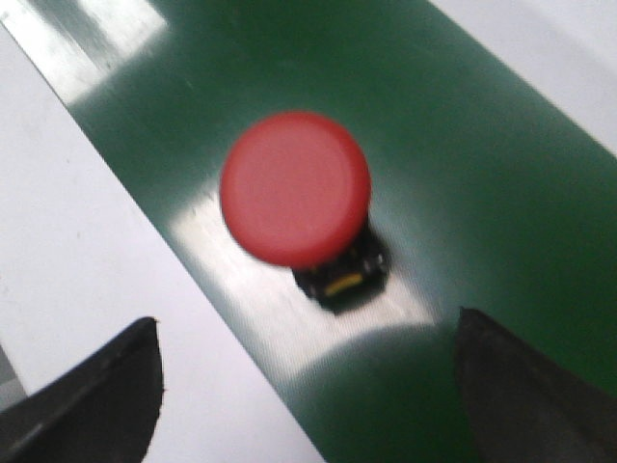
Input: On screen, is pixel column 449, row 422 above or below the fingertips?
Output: below
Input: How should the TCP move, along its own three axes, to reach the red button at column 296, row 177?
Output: left by 5 mm; up by 41 mm; forward by 10 mm
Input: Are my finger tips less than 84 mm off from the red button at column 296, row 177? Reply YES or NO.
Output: YES
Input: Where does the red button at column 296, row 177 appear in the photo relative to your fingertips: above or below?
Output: above
